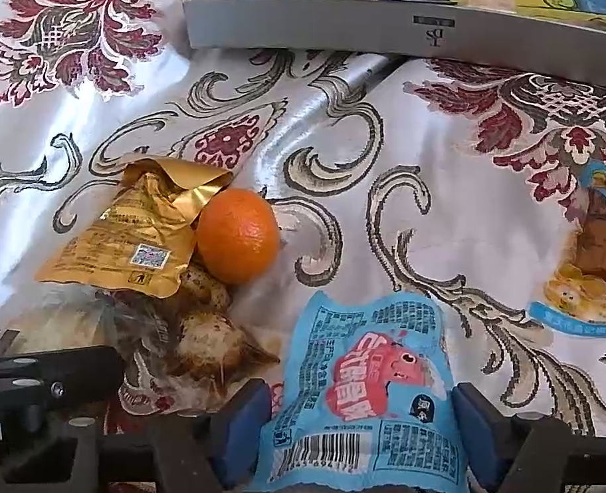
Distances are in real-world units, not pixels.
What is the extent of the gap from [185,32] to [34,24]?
4.83 inches

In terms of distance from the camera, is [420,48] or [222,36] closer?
[420,48]

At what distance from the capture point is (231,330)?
18.7cm

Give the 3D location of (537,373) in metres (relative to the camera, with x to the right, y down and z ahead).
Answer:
(0.084, 0.046, 0.160)

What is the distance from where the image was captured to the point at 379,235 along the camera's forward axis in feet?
0.717

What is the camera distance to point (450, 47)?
0.269 meters

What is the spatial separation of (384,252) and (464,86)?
0.385 feet

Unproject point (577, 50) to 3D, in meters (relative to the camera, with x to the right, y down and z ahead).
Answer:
(0.154, -0.117, 0.239)

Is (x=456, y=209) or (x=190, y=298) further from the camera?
(x=456, y=209)

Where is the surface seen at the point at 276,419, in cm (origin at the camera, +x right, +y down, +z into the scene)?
(-0.8, 4.7, 13.0)

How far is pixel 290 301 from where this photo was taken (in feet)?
0.692

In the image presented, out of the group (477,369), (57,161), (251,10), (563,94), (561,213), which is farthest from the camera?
(251,10)

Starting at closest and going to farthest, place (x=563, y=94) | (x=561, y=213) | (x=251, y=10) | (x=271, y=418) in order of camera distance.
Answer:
(x=271, y=418)
(x=561, y=213)
(x=563, y=94)
(x=251, y=10)

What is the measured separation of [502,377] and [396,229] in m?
0.084

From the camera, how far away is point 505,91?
25.0 centimetres

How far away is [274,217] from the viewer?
19.7 centimetres

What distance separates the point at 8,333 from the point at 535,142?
0.253 metres

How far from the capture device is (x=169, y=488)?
0.224 feet

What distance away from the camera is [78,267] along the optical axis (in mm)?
178

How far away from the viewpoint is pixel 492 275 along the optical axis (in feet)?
0.666

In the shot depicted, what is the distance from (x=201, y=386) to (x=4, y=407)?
0.291 ft

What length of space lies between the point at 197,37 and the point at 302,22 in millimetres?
80
